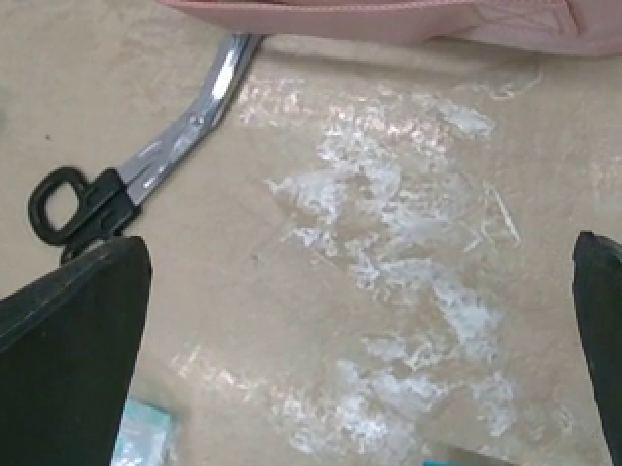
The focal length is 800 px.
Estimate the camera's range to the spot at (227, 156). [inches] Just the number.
13.0
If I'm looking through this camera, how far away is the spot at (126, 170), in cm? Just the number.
34.7
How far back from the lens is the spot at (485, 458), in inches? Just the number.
11.2
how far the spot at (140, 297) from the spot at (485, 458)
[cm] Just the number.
17.7
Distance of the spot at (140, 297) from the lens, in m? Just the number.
0.150
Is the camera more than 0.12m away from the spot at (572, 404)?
yes
